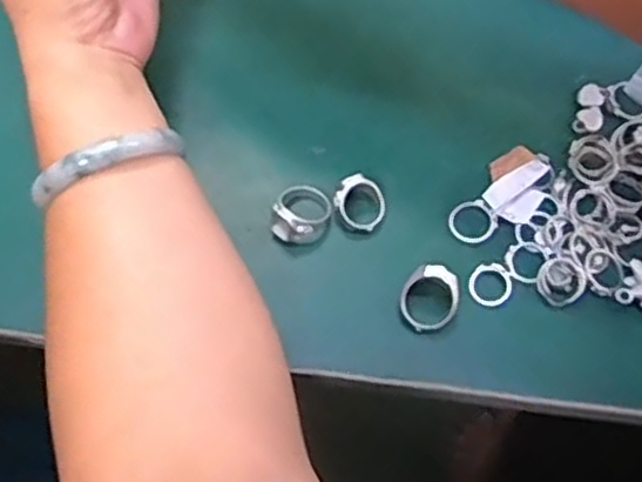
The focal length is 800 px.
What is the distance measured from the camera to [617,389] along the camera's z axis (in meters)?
0.360

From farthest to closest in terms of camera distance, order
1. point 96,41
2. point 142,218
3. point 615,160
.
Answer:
point 615,160, point 96,41, point 142,218

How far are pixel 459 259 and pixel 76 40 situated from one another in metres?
0.198

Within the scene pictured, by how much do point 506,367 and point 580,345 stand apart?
0.117ft

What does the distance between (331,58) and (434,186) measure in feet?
0.289

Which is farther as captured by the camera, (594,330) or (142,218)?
(594,330)

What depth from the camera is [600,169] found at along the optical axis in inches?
15.62

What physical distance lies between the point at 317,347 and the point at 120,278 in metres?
0.101

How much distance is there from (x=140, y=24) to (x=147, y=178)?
0.278 feet

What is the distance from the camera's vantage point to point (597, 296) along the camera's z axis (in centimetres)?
37.0

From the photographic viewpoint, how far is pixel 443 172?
39.7 cm

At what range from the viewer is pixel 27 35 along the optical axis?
0.343 metres

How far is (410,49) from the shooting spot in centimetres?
41.9

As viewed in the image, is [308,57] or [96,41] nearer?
[96,41]

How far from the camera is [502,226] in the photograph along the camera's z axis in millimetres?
385

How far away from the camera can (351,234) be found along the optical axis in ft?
1.259

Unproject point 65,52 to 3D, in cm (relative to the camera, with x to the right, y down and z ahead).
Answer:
(-10.9, -8.0, 34.1)

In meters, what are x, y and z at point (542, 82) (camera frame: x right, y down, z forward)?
(0.116, -0.083, 0.418)

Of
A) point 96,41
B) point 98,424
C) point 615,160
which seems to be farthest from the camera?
point 615,160

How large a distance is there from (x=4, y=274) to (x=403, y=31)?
0.234 metres

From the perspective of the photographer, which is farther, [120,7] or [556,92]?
[556,92]

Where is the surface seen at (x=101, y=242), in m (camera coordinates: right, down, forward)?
(-0.084, 0.001, 0.308)

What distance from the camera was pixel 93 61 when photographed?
0.345 meters
